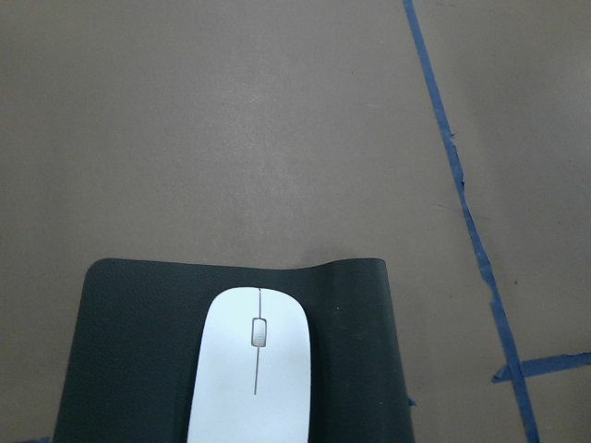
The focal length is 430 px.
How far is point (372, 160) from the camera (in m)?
0.317
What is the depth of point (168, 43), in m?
0.313
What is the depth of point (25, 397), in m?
0.209
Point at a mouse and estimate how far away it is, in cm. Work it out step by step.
Position in the image: (251, 392)
Edges: (198, 364), (310, 367)
Span in the image = √((310 − 198)² + (367 − 364)²) = 112 px
Real span ≈ 5.7 cm
Depth = focal length × real span / span in the image = 430 × 5.7 / 112 = 21.9 cm
